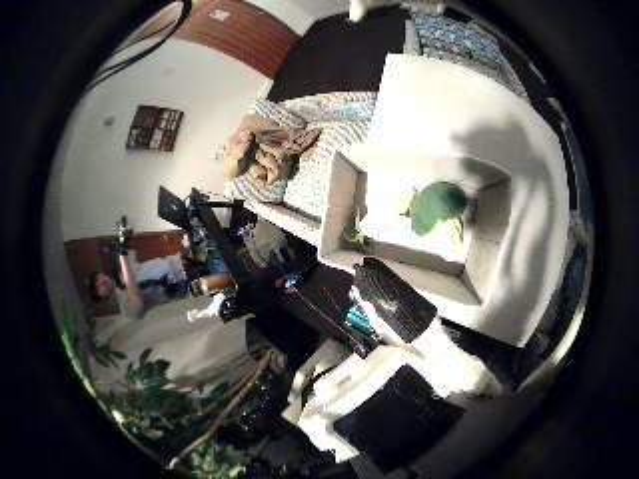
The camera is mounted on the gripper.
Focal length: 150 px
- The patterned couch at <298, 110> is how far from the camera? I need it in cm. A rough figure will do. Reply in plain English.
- Estimated at 77 centimeters.
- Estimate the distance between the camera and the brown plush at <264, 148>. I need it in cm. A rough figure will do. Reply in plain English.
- Approximately 75 centimeters.
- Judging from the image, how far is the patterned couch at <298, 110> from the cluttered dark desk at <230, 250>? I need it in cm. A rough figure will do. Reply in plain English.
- Around 95 centimeters, point to point.
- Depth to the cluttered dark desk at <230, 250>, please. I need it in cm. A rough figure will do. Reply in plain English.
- I'd estimate 79 centimeters.
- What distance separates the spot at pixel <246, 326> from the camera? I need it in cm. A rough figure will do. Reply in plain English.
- 130 centimeters or so.
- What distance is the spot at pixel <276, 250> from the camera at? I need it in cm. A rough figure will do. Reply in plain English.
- 109 centimeters or so.
